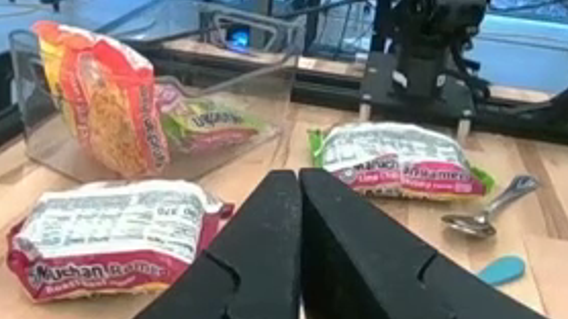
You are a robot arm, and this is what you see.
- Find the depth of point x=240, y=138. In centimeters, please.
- 61.0 cm
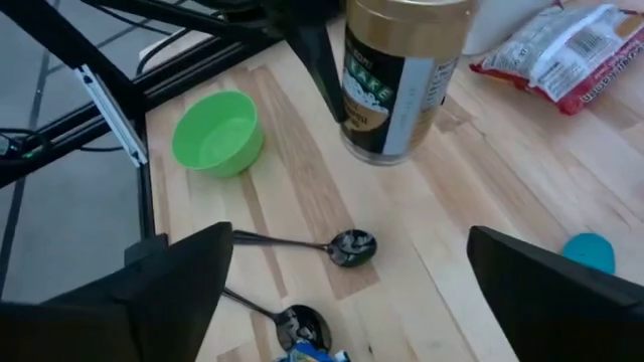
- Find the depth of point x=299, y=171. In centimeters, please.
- 39.4 cm
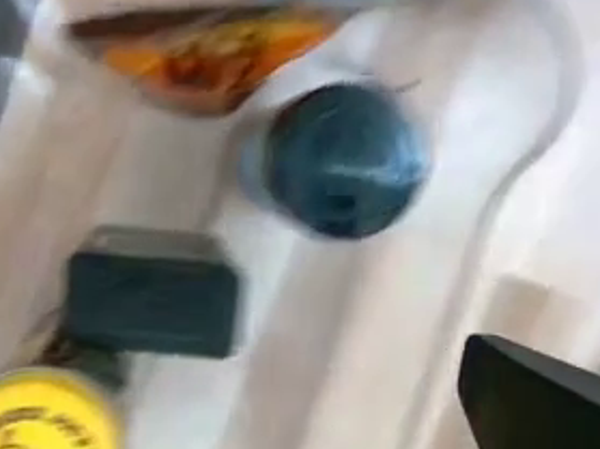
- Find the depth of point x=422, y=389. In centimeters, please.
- 33.2 cm
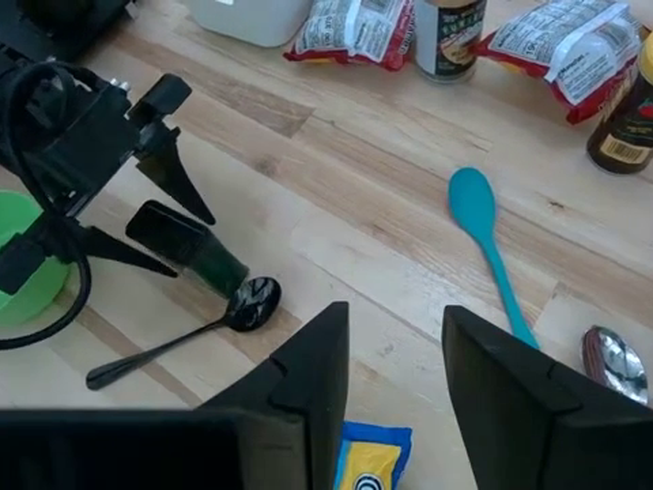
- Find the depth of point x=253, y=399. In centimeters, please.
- 6.1 cm
